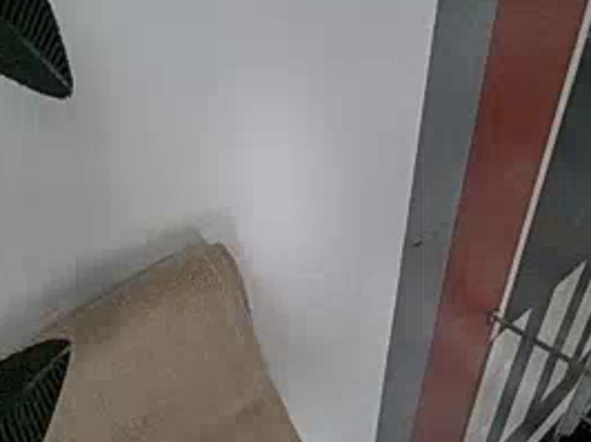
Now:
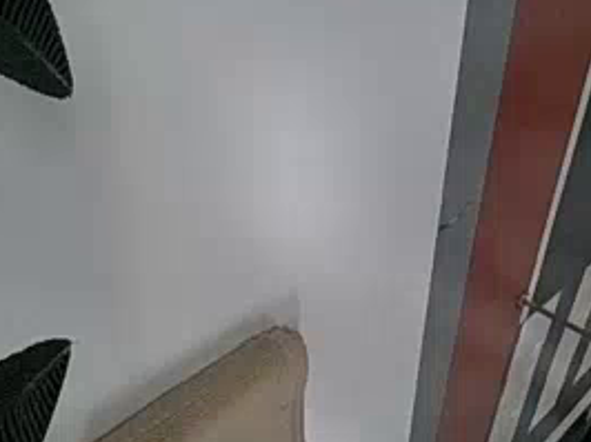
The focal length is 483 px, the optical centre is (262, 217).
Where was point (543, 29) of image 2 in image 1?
[517, 57]
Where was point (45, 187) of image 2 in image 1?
[18, 218]
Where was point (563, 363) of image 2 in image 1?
[532, 379]
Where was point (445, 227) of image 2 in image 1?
[418, 244]
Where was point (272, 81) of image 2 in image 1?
[239, 120]
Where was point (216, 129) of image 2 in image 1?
[185, 165]
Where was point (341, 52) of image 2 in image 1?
[306, 93]
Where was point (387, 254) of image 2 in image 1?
[350, 279]
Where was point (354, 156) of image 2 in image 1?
[318, 188]
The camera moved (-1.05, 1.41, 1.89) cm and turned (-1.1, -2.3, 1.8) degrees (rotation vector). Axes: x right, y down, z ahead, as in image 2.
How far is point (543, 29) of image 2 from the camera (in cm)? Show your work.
In image 1: (517, 57)
Lens distortion: small
Without the rotation = (517, 57) rotated by (1.1, 2.3, -1.8) degrees = (539, 34)
Disparity in y = 34 − 29 = 5 px, too small to triangulate
Estimated depth ≈ 203.3 cm
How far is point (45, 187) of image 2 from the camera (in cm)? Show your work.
In image 1: (18, 218)
Lens distortion: small
Without the rotation = (18, 218) rotated by (1.1, 2.3, -1.8) degrees = (42, 216)
Disparity in y = 216 − 187 = 29 px
Pixels from centre = 216 − 217 = -1 px
Depth = (focal length × move down − pixels from centre × move ahead) / disparity = (483 × 1.41 − (-1) × 1.89) / 29 = (681.03 − (-1.89)) / 29 = 682.92 / 29 = 23.5 cm
